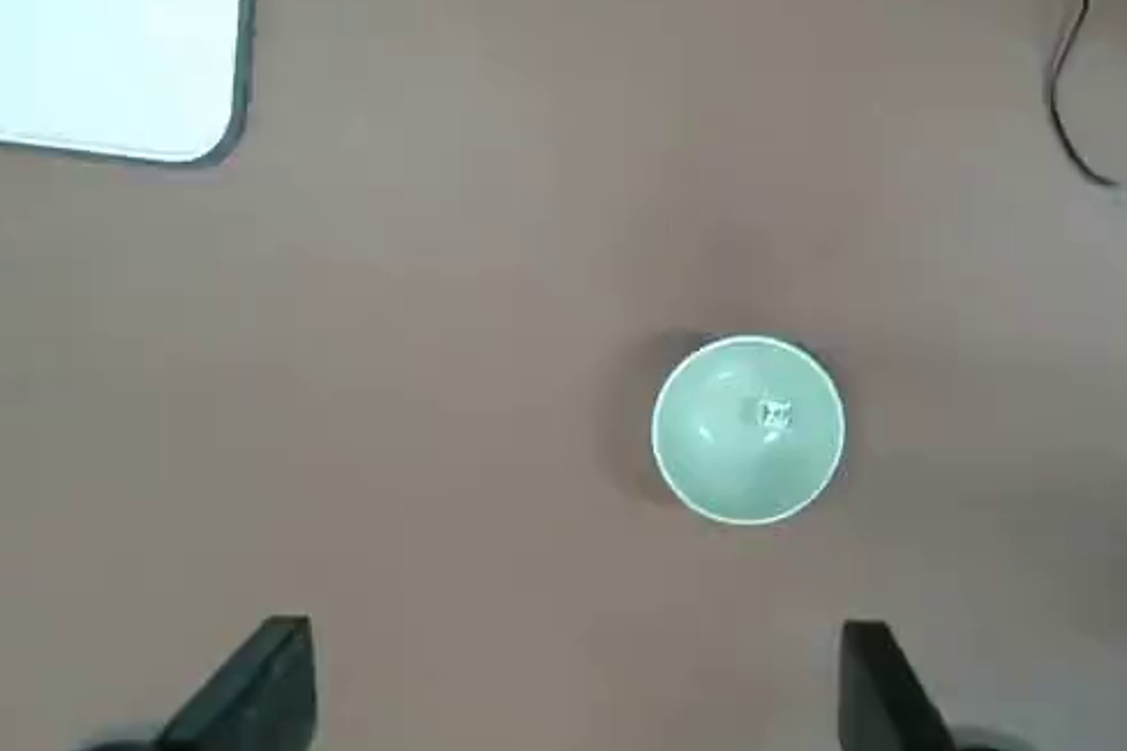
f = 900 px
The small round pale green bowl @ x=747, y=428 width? 4.9 in
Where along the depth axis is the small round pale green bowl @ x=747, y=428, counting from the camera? 23.8 in
